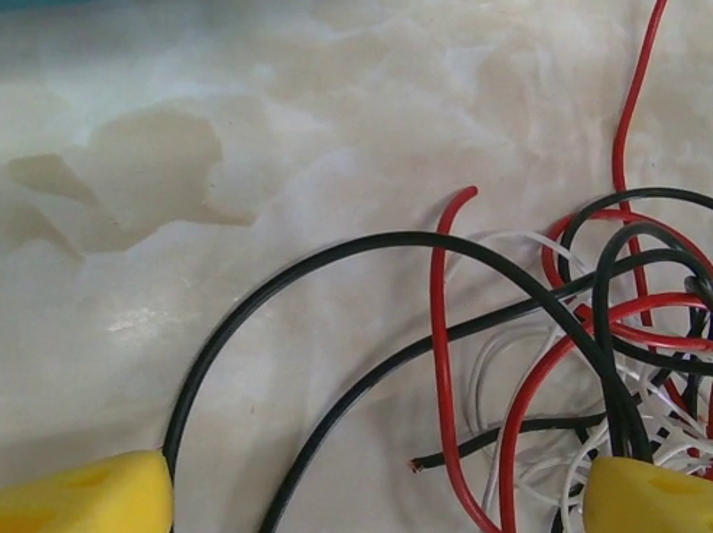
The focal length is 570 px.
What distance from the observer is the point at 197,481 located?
116 millimetres

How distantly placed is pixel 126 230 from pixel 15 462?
46 mm

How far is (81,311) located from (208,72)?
0.057m

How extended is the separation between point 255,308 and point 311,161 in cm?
3.7

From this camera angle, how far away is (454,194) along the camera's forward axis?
15.5 centimetres

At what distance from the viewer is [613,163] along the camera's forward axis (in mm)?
190

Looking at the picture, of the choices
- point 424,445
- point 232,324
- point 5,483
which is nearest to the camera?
point 5,483

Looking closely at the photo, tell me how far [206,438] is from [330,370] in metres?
0.031

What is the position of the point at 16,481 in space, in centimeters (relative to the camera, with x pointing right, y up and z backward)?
(-6.0, -3.8, -10.1)

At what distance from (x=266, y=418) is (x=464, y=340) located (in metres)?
0.058

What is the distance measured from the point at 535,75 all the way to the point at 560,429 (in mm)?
109

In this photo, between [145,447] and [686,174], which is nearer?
[145,447]

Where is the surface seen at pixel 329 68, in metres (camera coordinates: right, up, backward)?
(-0.007, 0.048, -0.139)

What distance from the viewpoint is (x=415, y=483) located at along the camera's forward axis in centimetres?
14.2

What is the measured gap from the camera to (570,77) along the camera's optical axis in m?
0.183

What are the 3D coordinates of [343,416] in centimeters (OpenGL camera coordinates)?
(-0.3, -3.5, -13.3)

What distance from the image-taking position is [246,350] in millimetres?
123

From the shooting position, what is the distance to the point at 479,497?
15.2cm

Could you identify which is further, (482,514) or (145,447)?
(482,514)

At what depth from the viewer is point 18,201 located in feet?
0.344

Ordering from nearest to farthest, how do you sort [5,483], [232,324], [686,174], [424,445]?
[5,483] → [232,324] → [424,445] → [686,174]

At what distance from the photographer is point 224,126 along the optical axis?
0.411 ft
